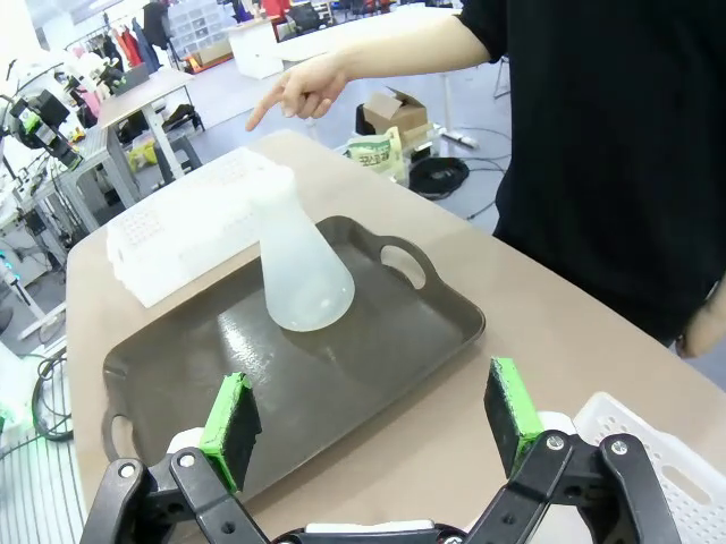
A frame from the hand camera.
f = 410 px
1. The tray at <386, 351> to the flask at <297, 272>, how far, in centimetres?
12.2
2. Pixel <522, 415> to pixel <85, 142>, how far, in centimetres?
285.5
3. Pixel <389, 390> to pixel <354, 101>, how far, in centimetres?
347.2
